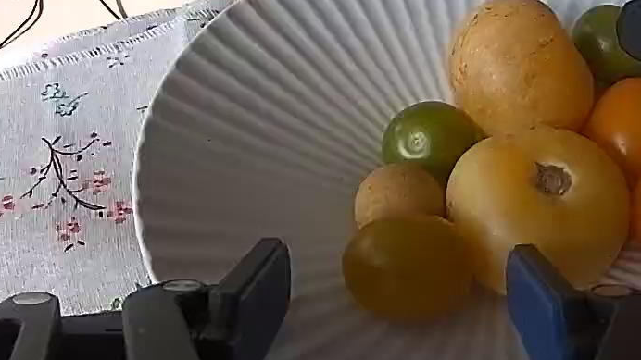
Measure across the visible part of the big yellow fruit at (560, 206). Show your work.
True span ≈ 4.9 cm
Edges: (448, 215), (630, 201)
Span in pixels = √((630 - 448)² + (215 - 201)²) = 183 px
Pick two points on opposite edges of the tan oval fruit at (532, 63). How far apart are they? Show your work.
True span ≈ 4.1 cm
Edges: (447, 69), (585, 60)
Span in pixels = √((585 - 447)² + (69 - 60)²) = 138 px
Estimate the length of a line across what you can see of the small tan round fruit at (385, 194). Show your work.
True span ≈ 2.4 cm
Edges: (353, 199), (441, 187)
Span in pixels = √((441 - 353)² + (199 - 187)²) = 89 px
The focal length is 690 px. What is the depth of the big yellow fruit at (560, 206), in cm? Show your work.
Depth = focal length · true span / span in pixels = 690 · 4.9 / 183 = 18.5 cm
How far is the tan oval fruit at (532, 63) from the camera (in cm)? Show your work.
Depth = focal length · true span / span in pixels = 690 · 4.1 / 138 = 20.5 cm
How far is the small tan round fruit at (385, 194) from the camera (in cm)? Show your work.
Depth = focal length · true span / span in pixels = 690 · 2.4 / 89 = 18.6 cm
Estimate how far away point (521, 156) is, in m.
0.178
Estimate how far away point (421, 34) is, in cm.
24.7
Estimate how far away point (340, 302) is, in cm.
16.9
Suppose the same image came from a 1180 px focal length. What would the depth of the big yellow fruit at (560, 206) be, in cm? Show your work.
Depth = focal length · true span / span in pixels = 1180 · 4.9 / 183 = 31.6 cm
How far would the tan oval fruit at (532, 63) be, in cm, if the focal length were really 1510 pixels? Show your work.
Depth = focal length · true span / span in pixels = 1510 · 4.1 / 138 = 44.9 cm
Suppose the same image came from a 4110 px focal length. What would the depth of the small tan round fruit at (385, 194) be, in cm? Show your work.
Depth = focal length · true span / span in pixels = 4110 · 2.4 / 89 = 110.8 cm
